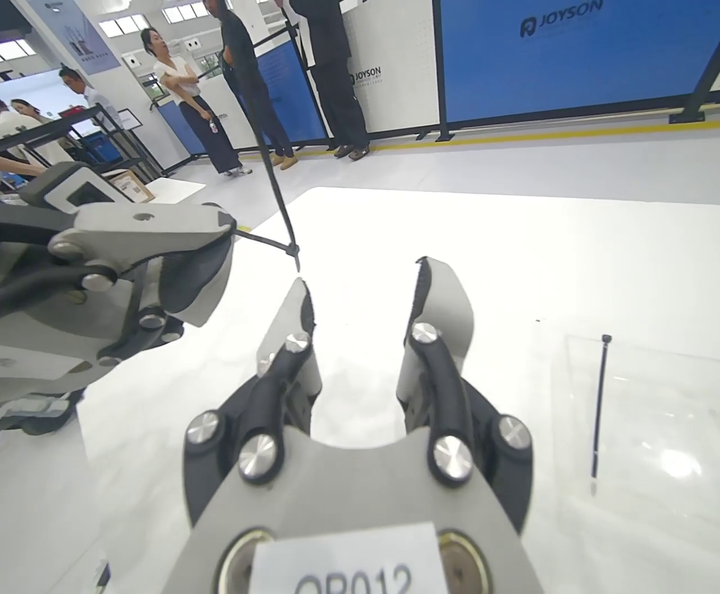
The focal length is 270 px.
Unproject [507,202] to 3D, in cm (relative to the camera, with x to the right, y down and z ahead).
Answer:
(21.9, -12.8, 39.0)

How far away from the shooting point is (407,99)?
2.198 m

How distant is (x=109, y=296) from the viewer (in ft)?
0.374

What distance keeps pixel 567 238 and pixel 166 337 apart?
397mm

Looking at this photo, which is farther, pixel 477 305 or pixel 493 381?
pixel 477 305

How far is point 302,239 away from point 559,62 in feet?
7.099

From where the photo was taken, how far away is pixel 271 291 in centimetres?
39.5

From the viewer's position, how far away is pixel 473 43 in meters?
1.727

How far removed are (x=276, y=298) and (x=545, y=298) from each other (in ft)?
1.103

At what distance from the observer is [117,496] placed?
232mm

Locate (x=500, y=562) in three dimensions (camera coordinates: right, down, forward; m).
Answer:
(0.024, 0.049, 0.045)

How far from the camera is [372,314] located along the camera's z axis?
0.310m

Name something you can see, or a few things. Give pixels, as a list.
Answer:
- clear sheet (652,393)
- zip tie (269,167)

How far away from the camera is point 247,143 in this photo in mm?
3612

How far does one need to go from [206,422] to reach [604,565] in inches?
8.89

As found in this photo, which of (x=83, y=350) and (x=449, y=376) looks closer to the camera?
(x=449, y=376)

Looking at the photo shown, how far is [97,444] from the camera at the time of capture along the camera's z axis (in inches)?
10.98

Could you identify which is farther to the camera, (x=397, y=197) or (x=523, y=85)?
(x=523, y=85)
